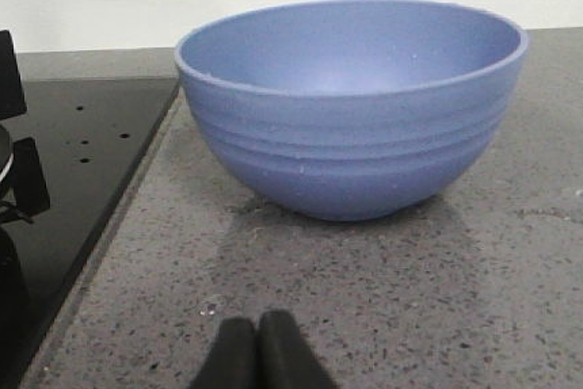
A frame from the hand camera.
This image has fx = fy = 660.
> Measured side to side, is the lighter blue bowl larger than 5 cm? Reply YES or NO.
YES
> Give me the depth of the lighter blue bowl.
22.7 cm
